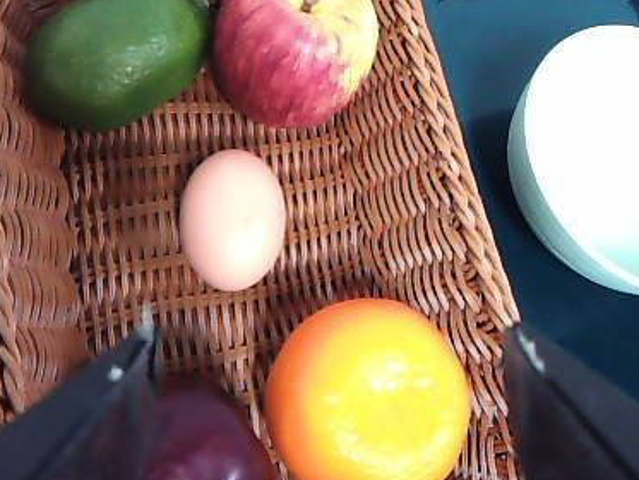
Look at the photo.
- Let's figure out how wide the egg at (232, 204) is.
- 1.7in
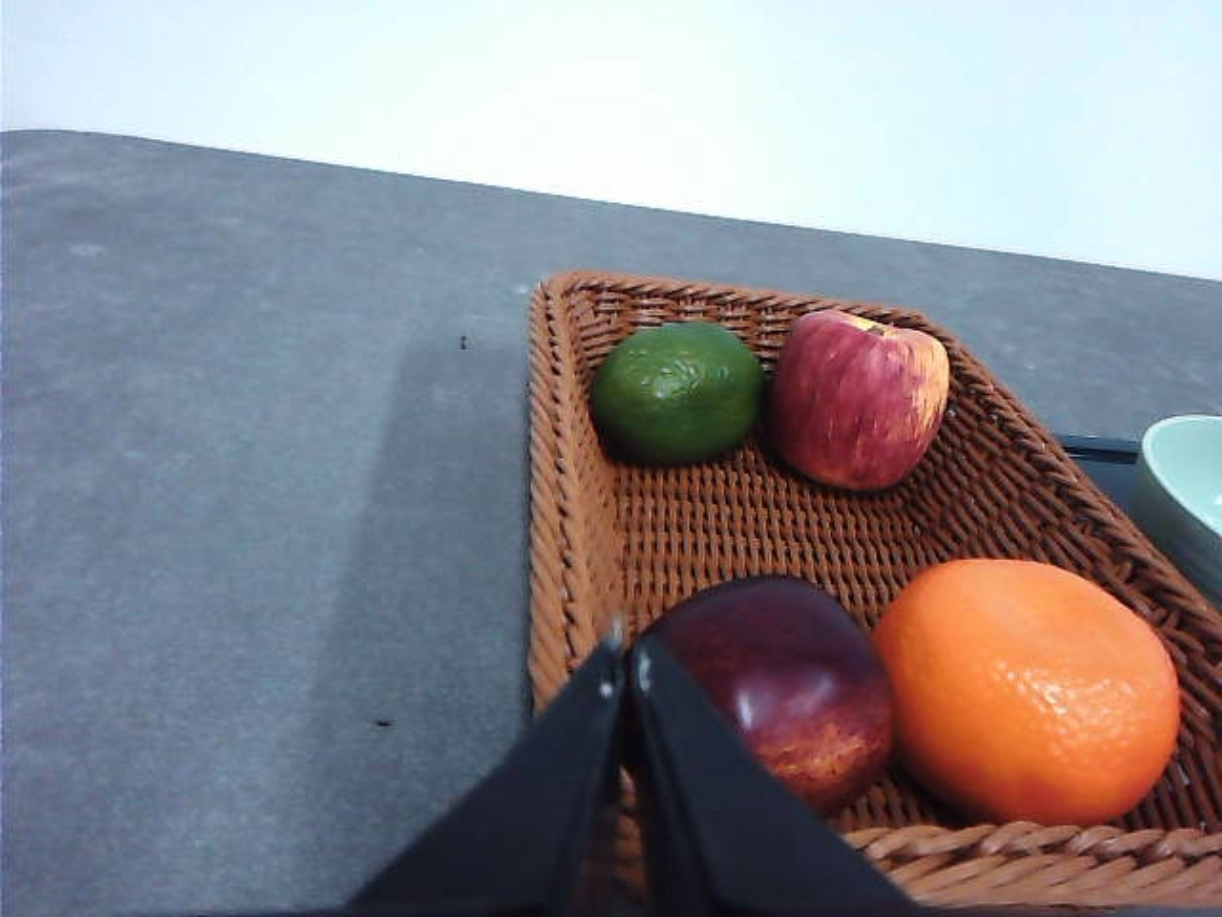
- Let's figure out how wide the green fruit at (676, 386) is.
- 2.8in
